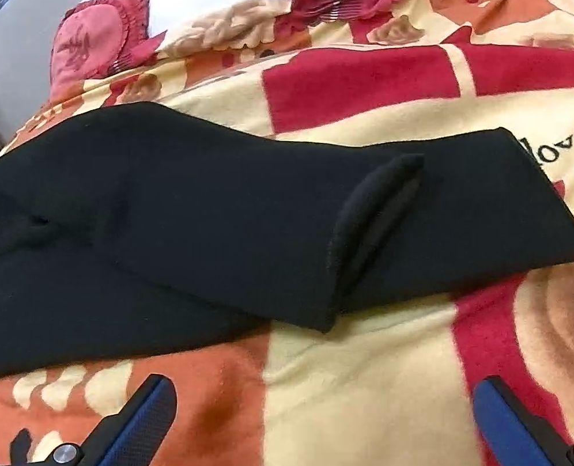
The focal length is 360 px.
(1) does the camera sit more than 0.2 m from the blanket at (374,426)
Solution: Nope.
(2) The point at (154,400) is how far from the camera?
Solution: Approx. 0.092 m.
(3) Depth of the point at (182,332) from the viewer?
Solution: Approx. 0.155 m.
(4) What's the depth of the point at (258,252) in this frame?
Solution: Approx. 0.149 m.
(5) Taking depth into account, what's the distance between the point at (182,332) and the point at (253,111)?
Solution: Approx. 0.149 m.
